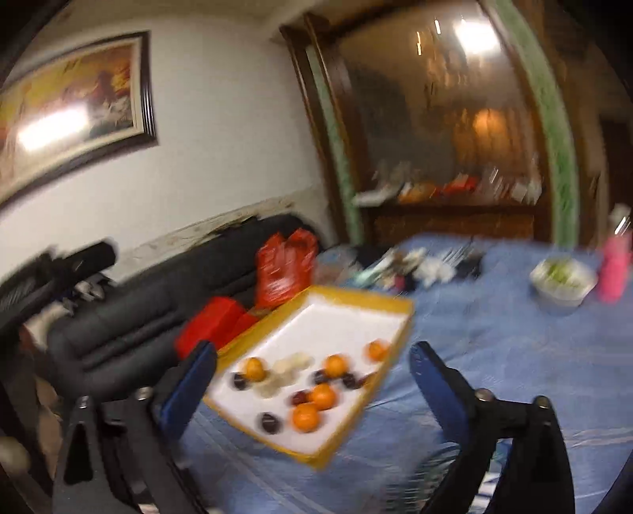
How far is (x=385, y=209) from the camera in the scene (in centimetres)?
142.2

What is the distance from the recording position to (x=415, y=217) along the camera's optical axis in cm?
128.7

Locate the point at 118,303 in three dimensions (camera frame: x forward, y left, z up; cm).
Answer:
(85.1, 89.3, -13.8)

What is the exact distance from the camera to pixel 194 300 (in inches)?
41.56

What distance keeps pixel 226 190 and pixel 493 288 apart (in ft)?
4.874

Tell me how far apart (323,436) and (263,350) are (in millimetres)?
206

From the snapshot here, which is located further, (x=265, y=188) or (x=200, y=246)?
(x=265, y=188)

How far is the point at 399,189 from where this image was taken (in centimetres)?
139.1

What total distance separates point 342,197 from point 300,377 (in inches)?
64.93

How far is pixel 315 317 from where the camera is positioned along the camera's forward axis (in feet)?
1.561

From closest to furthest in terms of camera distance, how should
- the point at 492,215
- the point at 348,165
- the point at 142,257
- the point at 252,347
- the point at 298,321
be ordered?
the point at 252,347, the point at 298,321, the point at 492,215, the point at 142,257, the point at 348,165

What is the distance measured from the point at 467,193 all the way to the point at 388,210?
507mm

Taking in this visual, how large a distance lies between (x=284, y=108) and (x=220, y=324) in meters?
1.680

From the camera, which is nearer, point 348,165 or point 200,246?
point 200,246

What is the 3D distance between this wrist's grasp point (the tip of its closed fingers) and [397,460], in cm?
17.8

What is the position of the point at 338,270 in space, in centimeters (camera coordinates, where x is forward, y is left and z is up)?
(125.3, -13.3, 1.5)

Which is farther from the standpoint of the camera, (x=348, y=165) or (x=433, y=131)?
(x=348, y=165)

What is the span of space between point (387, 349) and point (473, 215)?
1.097 m

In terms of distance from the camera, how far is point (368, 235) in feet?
5.333

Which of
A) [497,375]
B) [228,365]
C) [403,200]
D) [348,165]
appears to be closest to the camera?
[497,375]

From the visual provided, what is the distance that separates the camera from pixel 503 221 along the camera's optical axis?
0.930 meters

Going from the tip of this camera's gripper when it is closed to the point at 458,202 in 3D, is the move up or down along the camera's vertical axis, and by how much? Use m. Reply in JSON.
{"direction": "up", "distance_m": 0.408}

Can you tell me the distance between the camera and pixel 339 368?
308 mm

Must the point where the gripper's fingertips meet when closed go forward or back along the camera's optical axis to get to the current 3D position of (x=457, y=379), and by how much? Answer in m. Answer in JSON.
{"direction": "back", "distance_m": 0.057}

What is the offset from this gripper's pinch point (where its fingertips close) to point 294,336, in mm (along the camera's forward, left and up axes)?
(301, 35, -79)

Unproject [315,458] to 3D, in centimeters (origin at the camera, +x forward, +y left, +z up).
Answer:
(17.6, -0.3, -17.1)

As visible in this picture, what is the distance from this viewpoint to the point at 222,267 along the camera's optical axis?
121.3 cm
